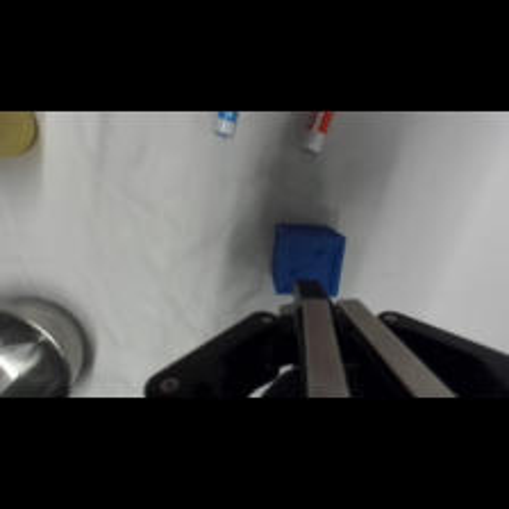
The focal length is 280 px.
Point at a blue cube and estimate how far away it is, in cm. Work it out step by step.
Position in the image: (307, 255)
Edges: (274, 258), (342, 262)
Span in pixels = sqrt((342 - 274)^2 + (262 - 258)^2) = 68 px
Real span: about 5.9 cm
Distance from the camera = focal length * real span / span in pixels = 280 * 5.9 / 68 = 24.3 cm
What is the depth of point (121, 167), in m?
0.256
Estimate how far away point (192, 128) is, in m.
0.248
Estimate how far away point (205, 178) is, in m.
0.261
